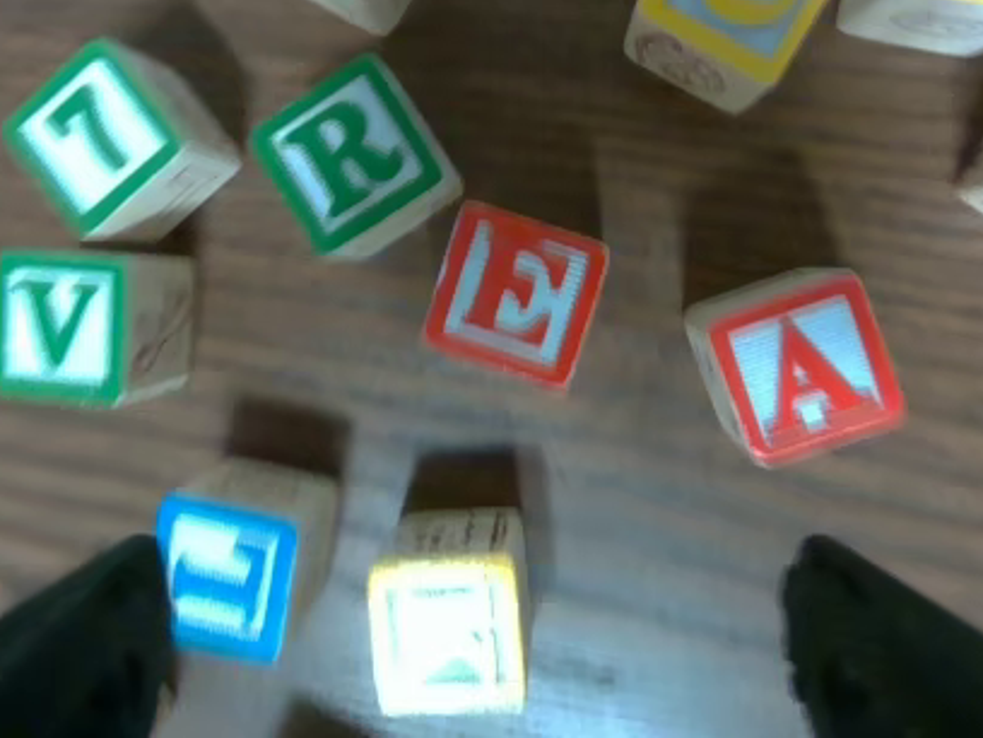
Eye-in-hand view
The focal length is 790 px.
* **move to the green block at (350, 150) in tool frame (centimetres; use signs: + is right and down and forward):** -2, -3, +8
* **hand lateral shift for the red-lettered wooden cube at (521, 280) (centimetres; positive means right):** +1
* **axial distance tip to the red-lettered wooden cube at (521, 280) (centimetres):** 7
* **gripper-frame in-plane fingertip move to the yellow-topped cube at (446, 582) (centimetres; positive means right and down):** +0, +4
